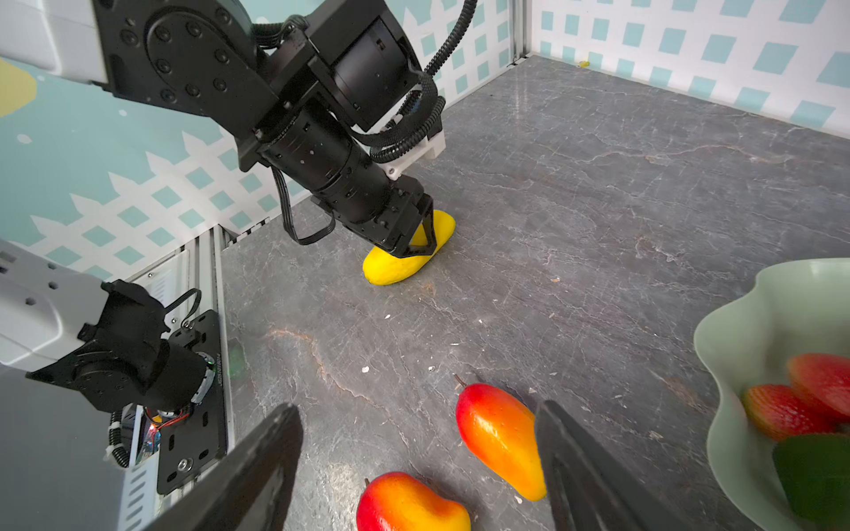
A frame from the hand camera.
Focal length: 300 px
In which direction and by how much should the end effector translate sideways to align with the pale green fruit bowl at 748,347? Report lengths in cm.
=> Right by 23.3 centimetres
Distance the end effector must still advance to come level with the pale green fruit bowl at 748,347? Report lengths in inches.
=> 4.0 inches
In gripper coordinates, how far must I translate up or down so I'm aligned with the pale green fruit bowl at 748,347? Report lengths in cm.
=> Down by 6.0 centimetres
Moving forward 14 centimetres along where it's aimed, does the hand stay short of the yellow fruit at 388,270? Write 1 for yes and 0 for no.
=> 1
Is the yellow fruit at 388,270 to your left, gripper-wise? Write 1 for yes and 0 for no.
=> 1
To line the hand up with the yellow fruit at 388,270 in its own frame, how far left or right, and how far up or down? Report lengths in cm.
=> Left by 3.9 centimetres / down by 8.3 centimetres
